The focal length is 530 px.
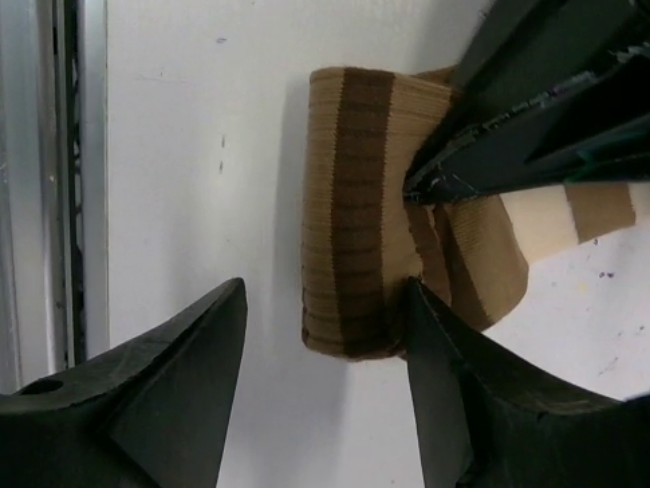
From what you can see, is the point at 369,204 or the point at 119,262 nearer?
the point at 369,204

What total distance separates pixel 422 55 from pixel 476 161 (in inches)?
1.71

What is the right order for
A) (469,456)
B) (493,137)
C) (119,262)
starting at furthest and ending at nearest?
(119,262)
(493,137)
(469,456)

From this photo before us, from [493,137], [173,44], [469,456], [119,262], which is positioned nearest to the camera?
[469,456]

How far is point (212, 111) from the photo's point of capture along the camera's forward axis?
0.512 feet

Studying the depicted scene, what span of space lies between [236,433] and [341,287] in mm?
91

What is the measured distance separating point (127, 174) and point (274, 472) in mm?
127

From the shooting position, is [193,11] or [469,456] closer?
[469,456]

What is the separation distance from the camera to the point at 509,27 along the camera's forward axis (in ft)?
0.40

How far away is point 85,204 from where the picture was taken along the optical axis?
16.2 cm

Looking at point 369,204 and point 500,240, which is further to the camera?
point 500,240

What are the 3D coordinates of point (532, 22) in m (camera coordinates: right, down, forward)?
(0.047, -0.050, 0.115)

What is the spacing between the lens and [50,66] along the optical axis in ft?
0.48

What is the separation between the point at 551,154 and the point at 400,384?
109 mm

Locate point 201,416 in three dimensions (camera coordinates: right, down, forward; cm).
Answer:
(-2.5, 3.5, 10.8)

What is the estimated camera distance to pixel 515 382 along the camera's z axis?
79 millimetres

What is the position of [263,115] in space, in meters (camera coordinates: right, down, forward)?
(-0.019, -0.039, 0.159)

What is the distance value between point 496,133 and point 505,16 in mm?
29

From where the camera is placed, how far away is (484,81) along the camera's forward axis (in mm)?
128

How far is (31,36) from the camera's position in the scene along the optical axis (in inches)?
5.57

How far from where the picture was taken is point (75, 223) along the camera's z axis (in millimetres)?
163

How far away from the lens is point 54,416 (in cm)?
5.6

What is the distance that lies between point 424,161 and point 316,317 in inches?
2.05
